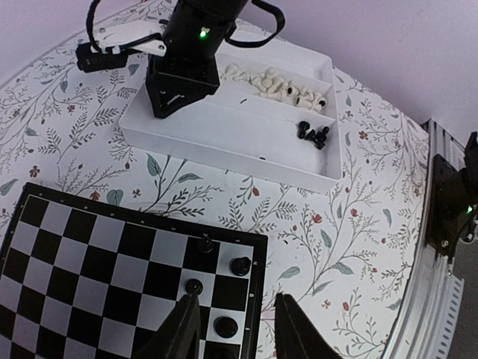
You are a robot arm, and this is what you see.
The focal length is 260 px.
what's the side-to-side gap from the fingers to the black pawn at pixel (241, 265)
I need it in cm. Reply in plain English. 0.3 centimetres to the right, roughly.
does the white tray at pixel (248, 137) fall within 60 centimetres of gripper tips
Return a boolean. true
How much space is there between your fingertips and the board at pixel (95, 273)? I need it in cm. Reply in plain English. 17.6 centimetres.
What is the depth value of the black pawn at pixel (241, 265)? I need it in cm. Reply in plain English. Estimated at 21.9 centimetres.
